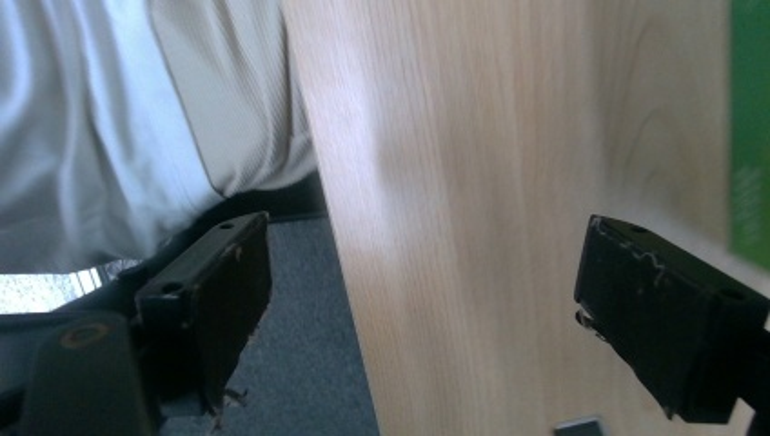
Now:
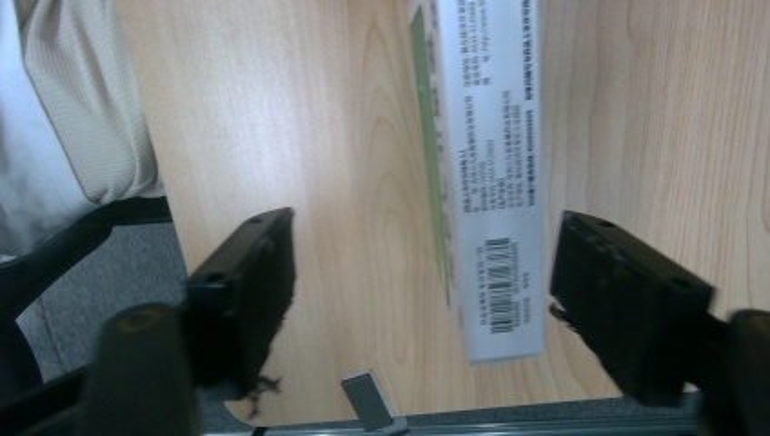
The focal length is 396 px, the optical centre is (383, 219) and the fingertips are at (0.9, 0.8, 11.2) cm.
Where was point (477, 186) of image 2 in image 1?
out of view
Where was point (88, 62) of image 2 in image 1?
[218, 9]
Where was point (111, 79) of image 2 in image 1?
[245, 28]
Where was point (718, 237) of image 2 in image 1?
out of view
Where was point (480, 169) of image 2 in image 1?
out of view
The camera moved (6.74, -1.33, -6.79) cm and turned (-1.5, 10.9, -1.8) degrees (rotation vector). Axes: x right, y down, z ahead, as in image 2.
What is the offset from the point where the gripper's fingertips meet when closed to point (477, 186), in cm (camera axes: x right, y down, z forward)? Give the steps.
Same point in image 1: out of view, so can't triangulate
Depth by eye ≈ 12.6 cm
Right of the camera = (x − centre x) × depth / focal length = (477 − 383) × 12.6 / 396 = 3.0 cm
Down from the camera = (y − centre y) × depth / focal length = (186 − 219) × 12.6 / 396 = -1.1 cm
Offset = (right, down, depth) − fingertips = (3.0, -1.1, 12.6) − (0.9, 0.8, 11.2) = (2.1, -1.9, 1.4) cm
Between the fingers? no
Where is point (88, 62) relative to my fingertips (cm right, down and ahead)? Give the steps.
Same point in image 1: (218, 9)
Lens distortion: small
With the camera's turn undone = (218, 9) rotated by (1.5, -10.9, 1.8) degrees = (125, -35)
Shift in y = -35 − 62 = -97 px
Pixels from centre = -35 − 219 = -254 px
Depth = (focal length × move down − pixels from centre × move ahead) / shift = (396 × (-1.33) − (-254) × (-6.79)) / (-97) = (-526.68 − 1724.66) / (-97) = -2251.34 / (-97) = 23.2 cm
Right of the camera ≈ -17.5 cm
Down from the camera ≈ -9.3 cm
Offset = (right, down, depth) − fingertips = (-17.5, -9.3, 23.2) − (0.9, 0.8, 11.2) = (-18.4, -10.1, 12.0) cm
Between the fingers? no
